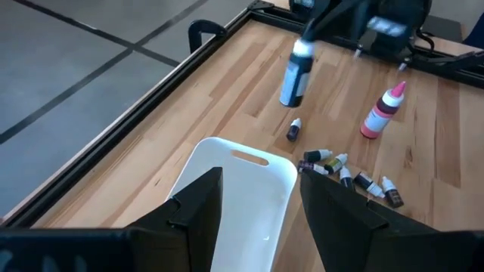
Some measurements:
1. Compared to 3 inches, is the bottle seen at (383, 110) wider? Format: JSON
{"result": false}
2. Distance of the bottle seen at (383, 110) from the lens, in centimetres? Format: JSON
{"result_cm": 40.6}
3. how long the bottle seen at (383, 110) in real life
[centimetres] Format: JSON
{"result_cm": 11.4}
